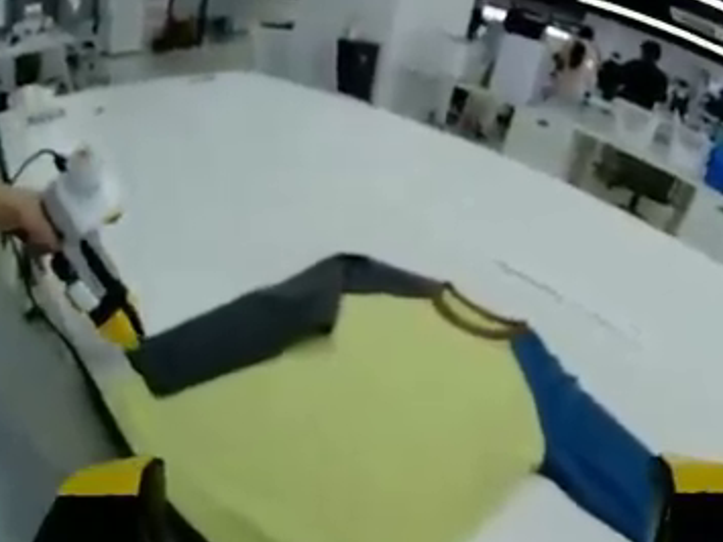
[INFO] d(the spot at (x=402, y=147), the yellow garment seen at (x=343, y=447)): 35.4 inches
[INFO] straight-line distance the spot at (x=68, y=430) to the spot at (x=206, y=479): 5.9 inches
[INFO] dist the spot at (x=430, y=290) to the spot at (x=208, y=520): 15.8 inches
